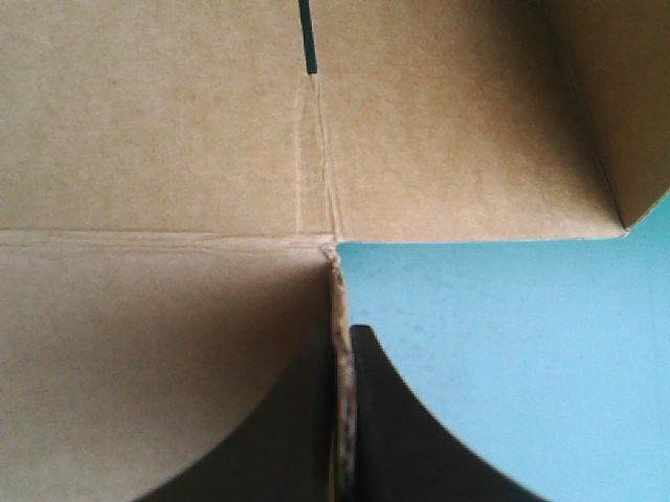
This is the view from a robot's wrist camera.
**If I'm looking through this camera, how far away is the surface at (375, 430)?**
Approximately 7.7 centimetres.

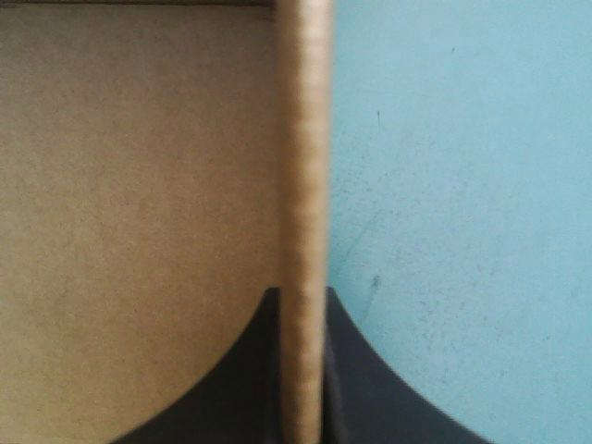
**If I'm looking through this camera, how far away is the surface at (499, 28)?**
Approximately 41.3 centimetres.

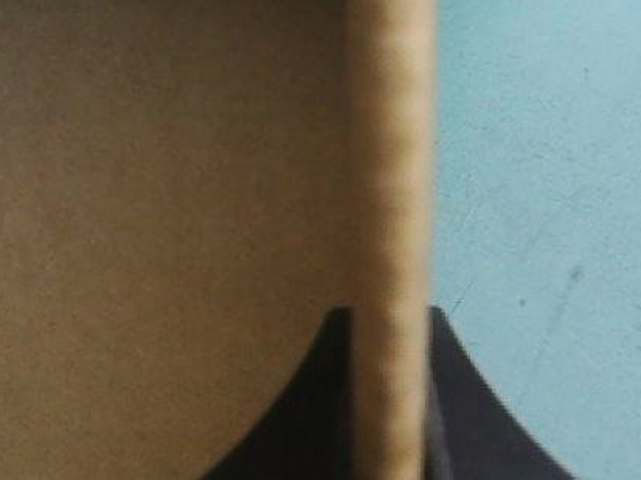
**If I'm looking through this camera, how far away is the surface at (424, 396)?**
Approximately 9.2 centimetres.

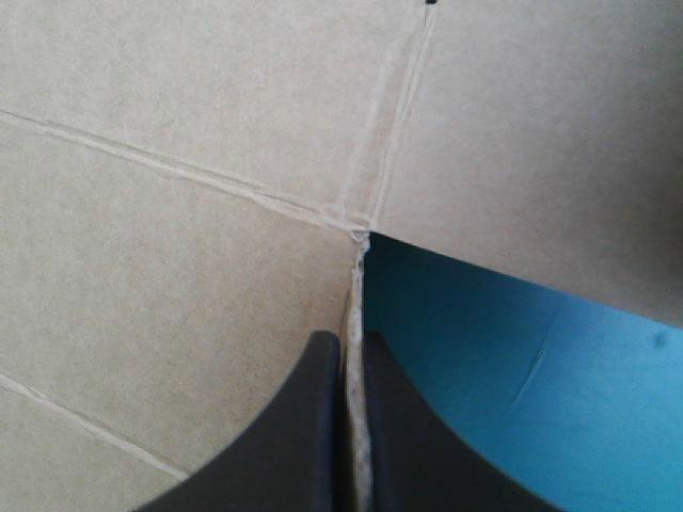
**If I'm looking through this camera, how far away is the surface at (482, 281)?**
Approximately 18.4 centimetres.

